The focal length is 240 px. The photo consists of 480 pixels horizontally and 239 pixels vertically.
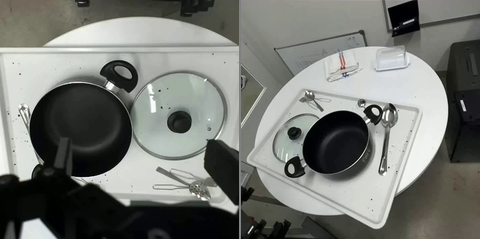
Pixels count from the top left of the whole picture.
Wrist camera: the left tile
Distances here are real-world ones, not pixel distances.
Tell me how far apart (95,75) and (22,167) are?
1.258 ft

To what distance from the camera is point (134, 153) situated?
2.340 feet

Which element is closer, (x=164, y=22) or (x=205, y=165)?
(x=205, y=165)

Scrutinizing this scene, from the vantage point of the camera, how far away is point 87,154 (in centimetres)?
70.5

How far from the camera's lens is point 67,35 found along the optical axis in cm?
60.0

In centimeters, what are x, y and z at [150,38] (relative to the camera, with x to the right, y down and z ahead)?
(7.3, -19.5, 60.3)

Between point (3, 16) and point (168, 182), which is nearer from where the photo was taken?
point (168, 182)

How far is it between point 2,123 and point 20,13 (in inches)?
34.15

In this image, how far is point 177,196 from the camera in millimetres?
773

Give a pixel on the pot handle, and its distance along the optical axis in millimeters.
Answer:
(110, 73), 531 millimeters

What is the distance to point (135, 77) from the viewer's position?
0.542 m

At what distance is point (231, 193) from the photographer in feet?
0.463

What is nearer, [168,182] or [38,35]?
[168,182]

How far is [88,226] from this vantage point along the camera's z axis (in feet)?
0.273

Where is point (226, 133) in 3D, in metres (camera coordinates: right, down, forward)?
(0.284, 0.038, 0.689)

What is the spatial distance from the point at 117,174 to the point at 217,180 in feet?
1.965

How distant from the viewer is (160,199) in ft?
2.538

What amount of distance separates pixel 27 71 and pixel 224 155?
1.925 ft
